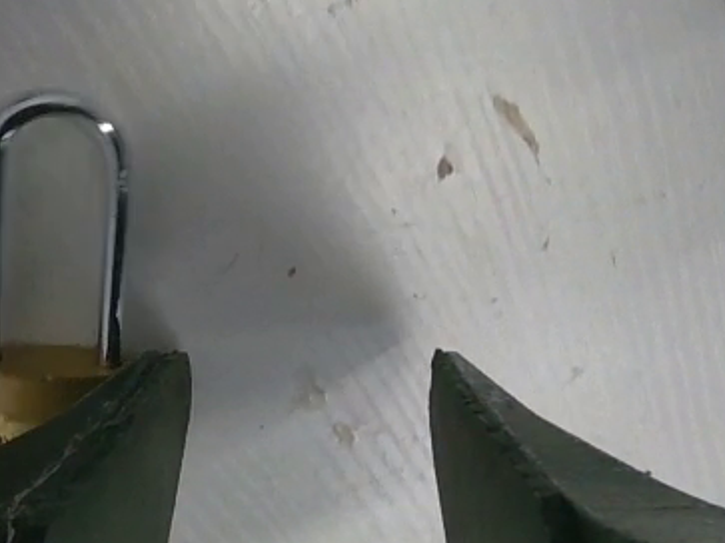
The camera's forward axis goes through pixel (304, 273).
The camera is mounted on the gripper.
- Camera-frame coordinates of the padlock (x right, y up, z backward), in inches?
= (-2.0, -0.8, -5.3)
